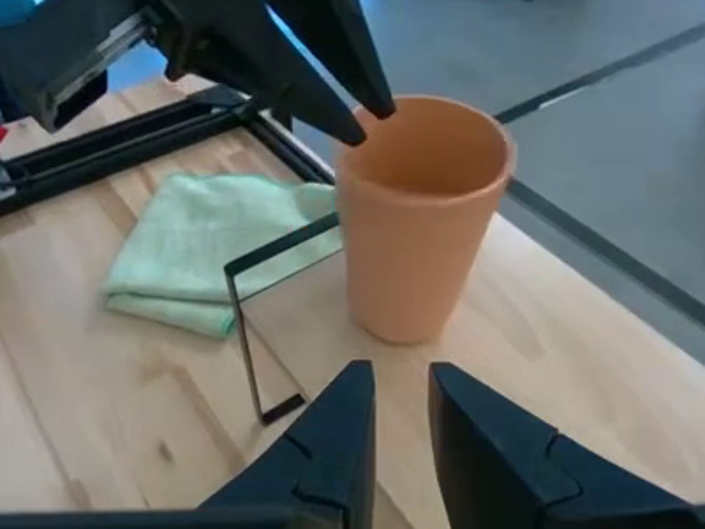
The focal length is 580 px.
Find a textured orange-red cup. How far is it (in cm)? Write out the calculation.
Location: (423, 175)
Edge pixels: (358, 321), (451, 101)
Span in pixels = √((451 - 358)² + (321 - 101)²) = 239 px
Physical span ≈ 13.1 cm
Distance from the camera = focal length × physical span / span in pixels = 580 × 13.1 / 239 = 31.8 cm
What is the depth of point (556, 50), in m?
3.004
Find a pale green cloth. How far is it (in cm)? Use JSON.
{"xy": [212, 217], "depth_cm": 61.4}
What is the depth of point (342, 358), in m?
0.338
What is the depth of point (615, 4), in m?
3.378
